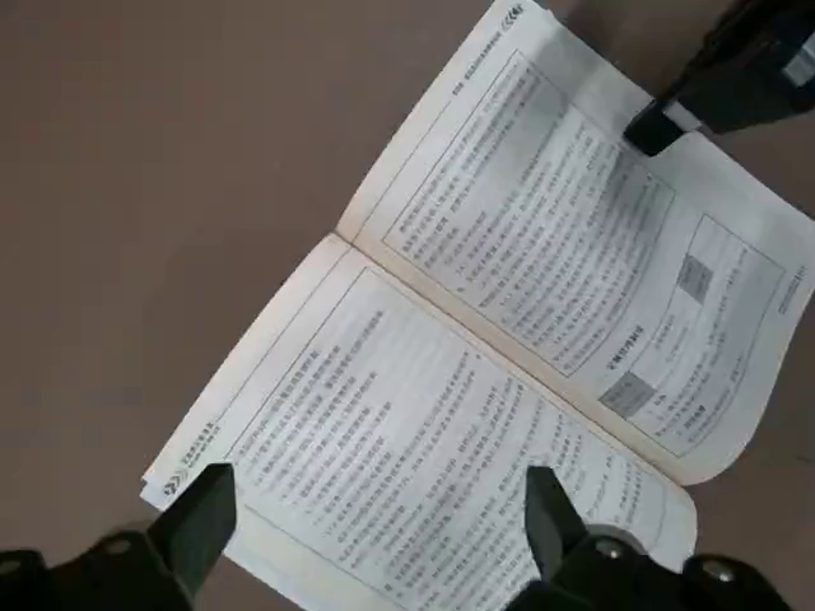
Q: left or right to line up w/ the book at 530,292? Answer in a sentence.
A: For alignment with the book at 530,292, the direction of travel is right.
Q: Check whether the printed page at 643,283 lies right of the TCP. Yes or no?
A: yes
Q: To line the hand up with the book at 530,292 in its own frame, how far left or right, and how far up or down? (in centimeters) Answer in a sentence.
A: To line the gripper up with the book at 530,292 in its own frame, it should move 6.6 centimeters right and 4.9 centimeters up.
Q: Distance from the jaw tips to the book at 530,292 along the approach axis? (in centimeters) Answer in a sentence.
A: Projected onto the approach axis, the distance from the fingertips to the book at 530,292 comes to 9.3 centimeters.
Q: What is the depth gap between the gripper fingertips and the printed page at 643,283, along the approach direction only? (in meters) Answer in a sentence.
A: The along-axis distance from the fingertips to the printed page at 643,283 works out to 0.105 meters.
